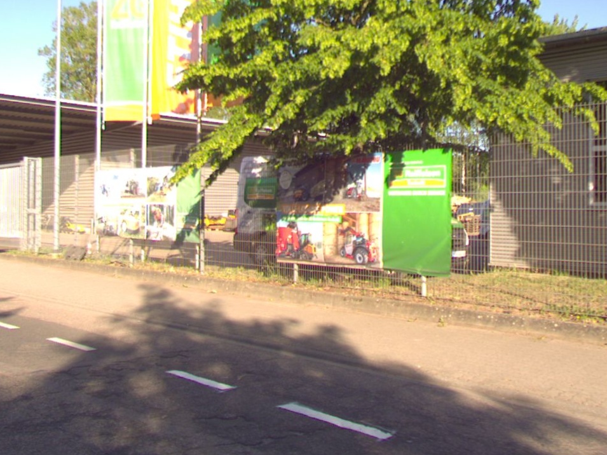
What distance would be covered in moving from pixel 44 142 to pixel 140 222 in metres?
25.7

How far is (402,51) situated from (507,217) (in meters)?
6.59

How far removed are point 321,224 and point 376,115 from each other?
8.62ft

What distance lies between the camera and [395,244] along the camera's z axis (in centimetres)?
906

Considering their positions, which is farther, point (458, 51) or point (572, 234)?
point (572, 234)

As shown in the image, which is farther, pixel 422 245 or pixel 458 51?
pixel 422 245

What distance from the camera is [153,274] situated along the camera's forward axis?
13196 mm

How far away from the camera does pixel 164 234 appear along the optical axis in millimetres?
13088

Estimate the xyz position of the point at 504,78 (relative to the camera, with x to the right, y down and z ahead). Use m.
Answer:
(2.84, -2.04, 8.74)

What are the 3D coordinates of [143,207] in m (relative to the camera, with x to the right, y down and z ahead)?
(-3.37, -0.43, 13.62)

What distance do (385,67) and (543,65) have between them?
2.20m

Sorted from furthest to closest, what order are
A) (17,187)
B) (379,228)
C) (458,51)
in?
(17,187), (379,228), (458,51)

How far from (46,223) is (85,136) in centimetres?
1830

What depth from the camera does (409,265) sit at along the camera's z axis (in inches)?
351

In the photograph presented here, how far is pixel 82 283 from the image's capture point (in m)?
13.4

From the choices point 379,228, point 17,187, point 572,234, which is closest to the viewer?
point 379,228

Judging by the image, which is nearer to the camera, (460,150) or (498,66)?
(498,66)

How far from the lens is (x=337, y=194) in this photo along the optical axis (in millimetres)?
9811

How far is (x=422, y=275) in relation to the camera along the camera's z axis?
8.82 metres

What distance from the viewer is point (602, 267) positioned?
11381 mm

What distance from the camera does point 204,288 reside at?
11.4 meters

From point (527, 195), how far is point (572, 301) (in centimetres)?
377

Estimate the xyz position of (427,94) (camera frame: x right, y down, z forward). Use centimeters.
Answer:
(169, -175, 844)
